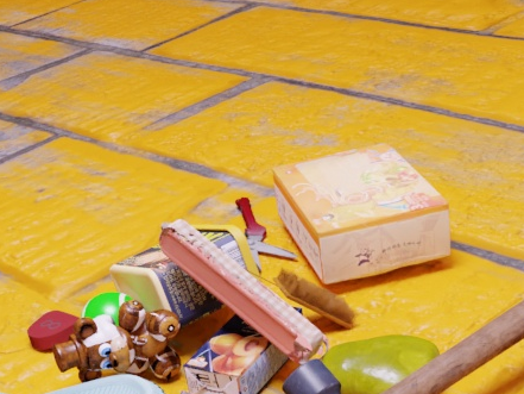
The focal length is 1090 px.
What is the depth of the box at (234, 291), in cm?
100.3
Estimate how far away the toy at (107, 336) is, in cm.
102.9
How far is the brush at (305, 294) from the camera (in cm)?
106.9
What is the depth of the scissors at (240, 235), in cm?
129.1
